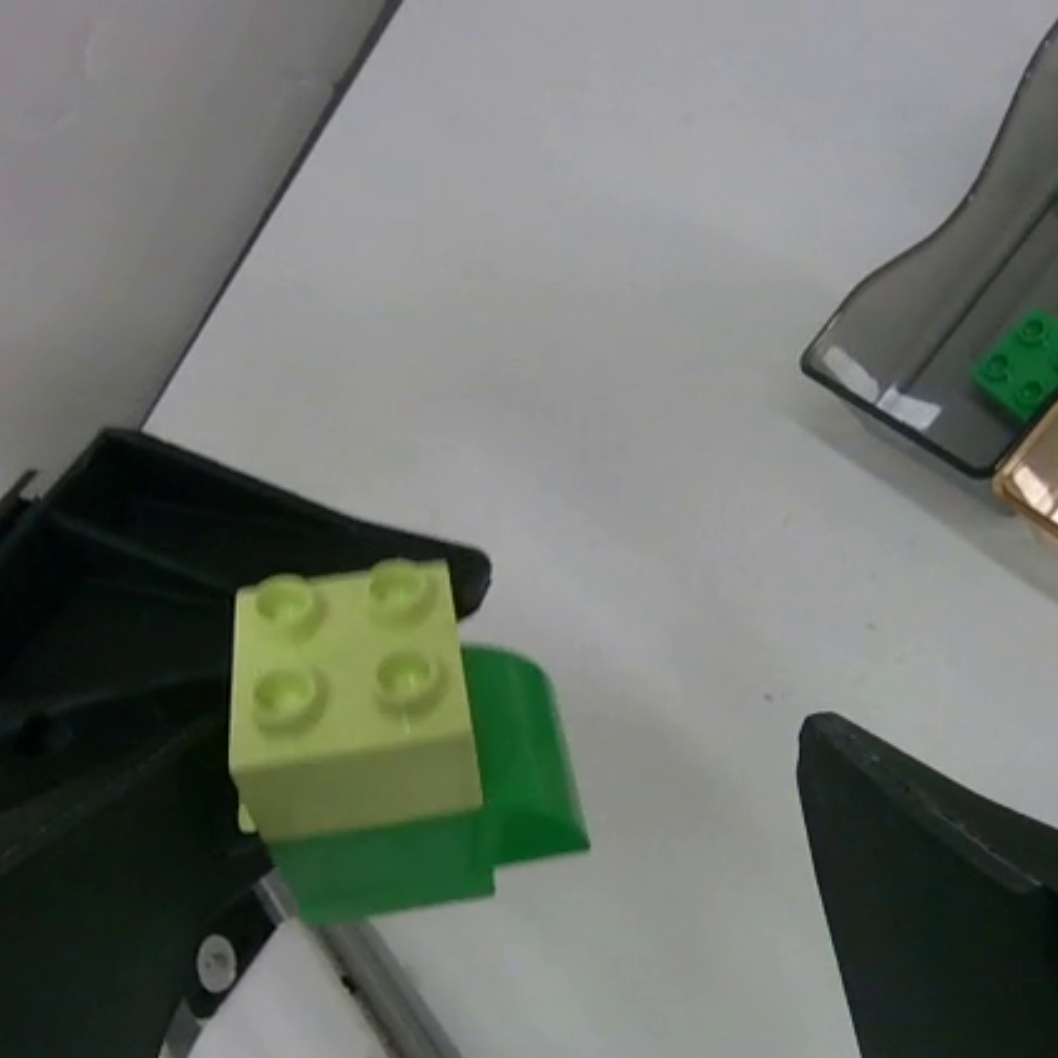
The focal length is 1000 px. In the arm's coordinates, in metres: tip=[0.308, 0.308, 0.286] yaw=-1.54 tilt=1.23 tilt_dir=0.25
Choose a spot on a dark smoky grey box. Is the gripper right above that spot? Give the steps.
Dark smoky grey box: pixel (968, 227)
Where the gripper would land: (510, 738)
Error right in the image ≈ 0.054 m
Error up in the image ≈ 0.209 m
Image right, in the arm's axes = (cos(yaw), sin(yaw)) = (cos(-1.54), sin(-1.54)) = (0.031, -1.000)
Image up, in the arm's axes = (-sin(yaw), cos(yaw)) = (1.000, 0.031)
Move = error right * image right + error up * image up = 0.054 * (0.031, -1.000) + 0.209 * (1.000, 0.031) = (0.211, -0.048) m
Target = tip + move = (0.308, 0.308) + (0.211, -0.048) = (0.519, 0.260) m
Length of the move = sqrt(0.211^2 + (-0.048)^2) = 0.216 m
Lined up (within 0.02 m)? 0.216 >= 0.02, so no
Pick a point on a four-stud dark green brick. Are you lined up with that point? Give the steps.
Four-stud dark green brick: pixel (1034, 363)
Where the gripper would land: (510, 738)
Error right in the image ≈ 0.067 m
Error up in the image ≈ 0.156 m
Image right, in the arm's axes = (cos(yaw), sin(yaw)) = (cos(-1.54), sin(-1.54)) = (0.031, -1.000)
Image up, in the arm's axes = (-sin(yaw), cos(yaw)) = (1.000, 0.031)
Move = error right * image right + error up * image up = 0.067 * (0.031, -1.000) + 0.156 * (1.000, 0.031) = (0.158, -0.062) m
Target = tip + move = (0.308, 0.308) + (0.158, -0.062) = (0.466, 0.246) m
Length of the move = sqrt(0.158^2 + (-0.062)^2) = 0.170 m
Lined up (within 0.02 m)? 0.170 >= 0.02, so no
